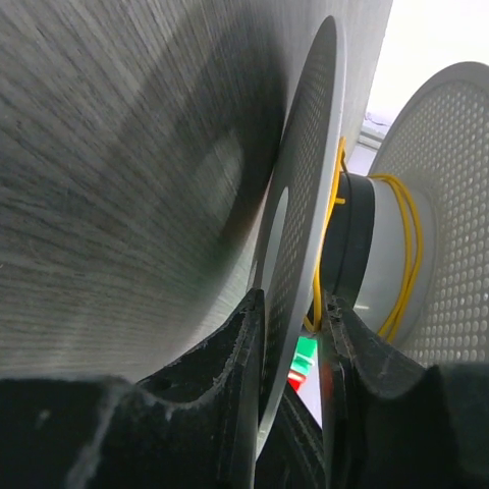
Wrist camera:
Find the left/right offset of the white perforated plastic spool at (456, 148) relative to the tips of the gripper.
3.0 inches right
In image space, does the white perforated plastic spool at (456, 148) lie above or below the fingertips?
above
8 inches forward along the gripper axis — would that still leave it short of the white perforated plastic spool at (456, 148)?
no
